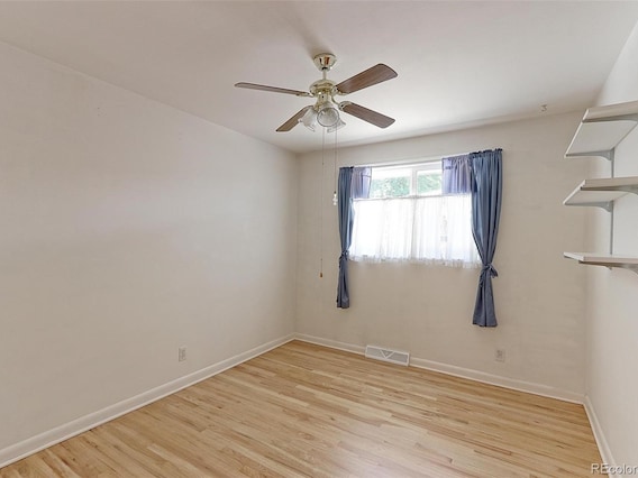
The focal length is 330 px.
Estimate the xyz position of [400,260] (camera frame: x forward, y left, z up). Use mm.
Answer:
(3949, -960, -260)

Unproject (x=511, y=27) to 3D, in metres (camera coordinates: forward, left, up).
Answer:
(1.89, -1.08, 1.19)

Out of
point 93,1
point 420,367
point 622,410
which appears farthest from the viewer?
point 420,367

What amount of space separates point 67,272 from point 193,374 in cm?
155

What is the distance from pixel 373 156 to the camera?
4.13 metres

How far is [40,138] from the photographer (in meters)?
2.14

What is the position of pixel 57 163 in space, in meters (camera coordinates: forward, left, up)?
(2.22, 1.84, 0.53)

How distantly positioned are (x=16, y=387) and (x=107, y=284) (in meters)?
0.82

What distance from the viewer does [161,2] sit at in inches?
65.0

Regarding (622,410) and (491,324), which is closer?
(622,410)

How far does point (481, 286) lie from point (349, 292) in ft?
5.05

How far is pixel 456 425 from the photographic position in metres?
2.61

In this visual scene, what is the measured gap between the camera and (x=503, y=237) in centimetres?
338

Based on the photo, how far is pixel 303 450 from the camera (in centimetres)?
223

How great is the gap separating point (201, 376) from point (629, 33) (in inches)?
163

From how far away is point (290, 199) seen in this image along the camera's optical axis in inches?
182

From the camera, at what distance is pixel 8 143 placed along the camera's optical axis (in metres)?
1.99

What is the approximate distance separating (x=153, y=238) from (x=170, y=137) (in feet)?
3.11

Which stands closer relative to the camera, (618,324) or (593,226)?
(618,324)

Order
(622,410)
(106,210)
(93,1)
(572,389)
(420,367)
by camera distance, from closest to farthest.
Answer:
(93,1)
(622,410)
(106,210)
(572,389)
(420,367)

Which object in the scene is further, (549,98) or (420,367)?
(420,367)

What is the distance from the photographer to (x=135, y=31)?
188 cm

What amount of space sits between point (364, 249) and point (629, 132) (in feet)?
8.72
